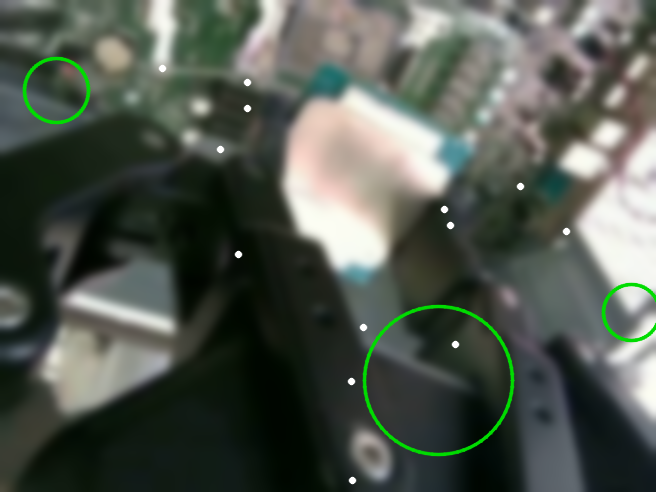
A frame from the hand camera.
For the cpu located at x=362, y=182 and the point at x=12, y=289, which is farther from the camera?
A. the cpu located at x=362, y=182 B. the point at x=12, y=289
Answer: A
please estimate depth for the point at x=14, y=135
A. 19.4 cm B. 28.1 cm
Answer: B
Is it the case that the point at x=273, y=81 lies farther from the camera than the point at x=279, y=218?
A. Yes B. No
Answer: A
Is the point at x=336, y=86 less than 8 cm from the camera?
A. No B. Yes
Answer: A
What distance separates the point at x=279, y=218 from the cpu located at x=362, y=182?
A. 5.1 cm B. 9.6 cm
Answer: A
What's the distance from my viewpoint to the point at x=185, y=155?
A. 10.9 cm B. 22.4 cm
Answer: A
